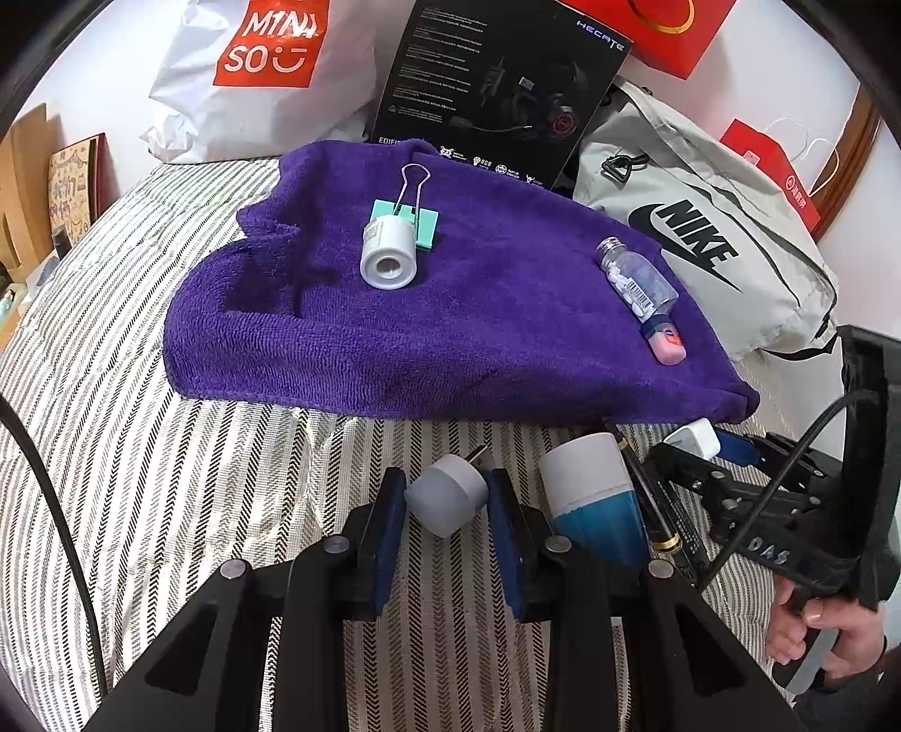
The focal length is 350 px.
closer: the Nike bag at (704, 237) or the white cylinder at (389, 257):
white cylinder
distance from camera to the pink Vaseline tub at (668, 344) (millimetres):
215
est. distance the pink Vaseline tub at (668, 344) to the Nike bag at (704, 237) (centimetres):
17
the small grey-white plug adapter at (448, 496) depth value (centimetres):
11
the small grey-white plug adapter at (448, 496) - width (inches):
1
